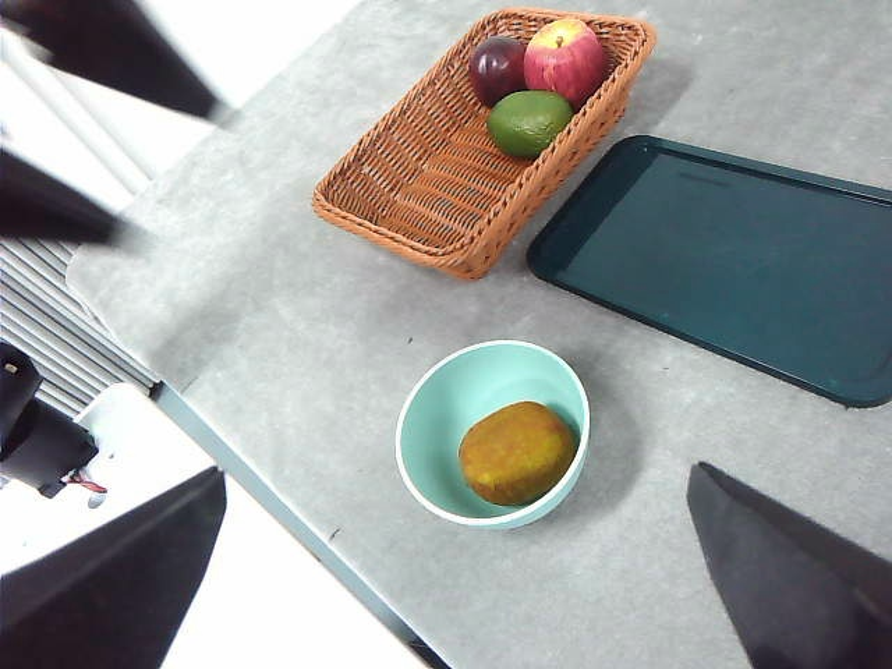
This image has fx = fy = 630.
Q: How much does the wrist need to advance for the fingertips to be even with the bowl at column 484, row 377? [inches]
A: 11.0 in
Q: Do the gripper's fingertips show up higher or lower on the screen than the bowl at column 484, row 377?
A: Lower
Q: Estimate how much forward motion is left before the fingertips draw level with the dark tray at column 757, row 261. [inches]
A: 12.5 in
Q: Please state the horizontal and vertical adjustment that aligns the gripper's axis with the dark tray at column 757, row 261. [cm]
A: Right: 20.6 cm and down: 3.9 cm
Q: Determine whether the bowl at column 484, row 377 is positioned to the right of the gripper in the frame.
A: Yep
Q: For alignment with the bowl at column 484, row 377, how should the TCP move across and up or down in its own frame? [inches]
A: Right: 0.7 in and down: 4.3 in
